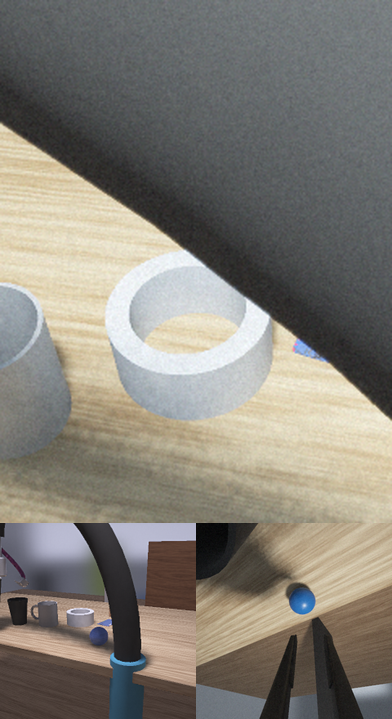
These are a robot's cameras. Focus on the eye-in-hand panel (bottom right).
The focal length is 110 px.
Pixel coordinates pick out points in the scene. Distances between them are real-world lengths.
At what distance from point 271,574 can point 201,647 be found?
11.55 inches

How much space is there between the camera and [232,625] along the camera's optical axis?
252 mm

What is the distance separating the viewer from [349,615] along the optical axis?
1265mm

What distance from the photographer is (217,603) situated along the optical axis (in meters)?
0.212

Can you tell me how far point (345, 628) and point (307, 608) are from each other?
144.6 centimetres

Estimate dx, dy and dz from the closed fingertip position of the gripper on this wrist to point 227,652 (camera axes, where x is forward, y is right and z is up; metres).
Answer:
(0.245, -0.196, -0.073)

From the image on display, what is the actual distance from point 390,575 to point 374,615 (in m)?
1.358

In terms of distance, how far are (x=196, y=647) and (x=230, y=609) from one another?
19.9cm

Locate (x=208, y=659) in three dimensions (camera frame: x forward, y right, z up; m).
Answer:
(0.375, -0.255, -0.115)

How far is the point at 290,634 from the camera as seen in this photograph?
5.215ft

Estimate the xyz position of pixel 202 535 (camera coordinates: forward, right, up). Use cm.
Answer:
(9.6, -6.9, 6.6)

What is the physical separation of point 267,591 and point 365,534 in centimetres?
14.8

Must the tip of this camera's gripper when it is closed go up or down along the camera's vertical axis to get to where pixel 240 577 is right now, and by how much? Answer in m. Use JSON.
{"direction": "up", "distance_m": 0.077}

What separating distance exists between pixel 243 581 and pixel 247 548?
0.048 metres

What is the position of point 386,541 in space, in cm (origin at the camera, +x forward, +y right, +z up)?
(12.3, 10.9, 9.4)

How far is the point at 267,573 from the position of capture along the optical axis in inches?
6.49

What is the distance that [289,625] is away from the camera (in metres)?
0.243

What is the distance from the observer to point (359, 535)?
122 millimetres

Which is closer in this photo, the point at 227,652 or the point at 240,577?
the point at 240,577

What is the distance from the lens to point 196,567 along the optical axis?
73 millimetres

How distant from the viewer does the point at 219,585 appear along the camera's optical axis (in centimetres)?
18.6
